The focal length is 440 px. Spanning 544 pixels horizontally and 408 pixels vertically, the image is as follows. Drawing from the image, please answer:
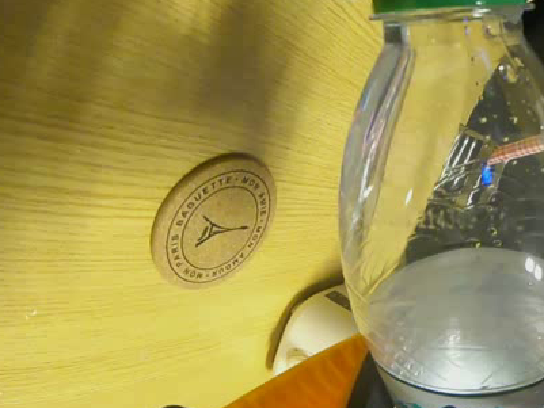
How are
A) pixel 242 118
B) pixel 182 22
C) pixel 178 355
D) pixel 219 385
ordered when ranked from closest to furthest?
pixel 182 22 < pixel 242 118 < pixel 178 355 < pixel 219 385

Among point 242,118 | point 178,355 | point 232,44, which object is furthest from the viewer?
point 178,355

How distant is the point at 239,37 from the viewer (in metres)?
0.25

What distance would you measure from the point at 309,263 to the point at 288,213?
0.255 ft

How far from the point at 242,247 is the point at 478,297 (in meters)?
0.25

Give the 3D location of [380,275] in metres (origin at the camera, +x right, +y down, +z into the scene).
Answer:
(0.023, 0.018, 0.096)

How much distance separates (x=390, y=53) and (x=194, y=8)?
17.0cm

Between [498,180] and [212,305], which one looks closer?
[498,180]

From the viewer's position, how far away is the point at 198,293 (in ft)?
1.06

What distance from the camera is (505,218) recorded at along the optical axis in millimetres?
77

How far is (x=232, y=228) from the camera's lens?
0.31 m

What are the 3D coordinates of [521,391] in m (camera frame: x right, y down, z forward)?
(0.054, 0.055, 0.088)

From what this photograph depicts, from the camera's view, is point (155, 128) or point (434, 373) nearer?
point (434, 373)

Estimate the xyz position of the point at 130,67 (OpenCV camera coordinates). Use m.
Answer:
(-0.079, -0.071, 0.211)

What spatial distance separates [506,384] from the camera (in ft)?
0.29

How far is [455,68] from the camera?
75 millimetres

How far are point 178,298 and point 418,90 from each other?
0.27 metres

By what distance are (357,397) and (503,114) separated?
90mm

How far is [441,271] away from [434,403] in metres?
0.05

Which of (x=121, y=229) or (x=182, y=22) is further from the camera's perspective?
(x=121, y=229)

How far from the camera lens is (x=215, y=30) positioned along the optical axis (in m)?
0.23

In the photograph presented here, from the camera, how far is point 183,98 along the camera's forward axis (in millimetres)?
243

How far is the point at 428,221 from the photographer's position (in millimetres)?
84
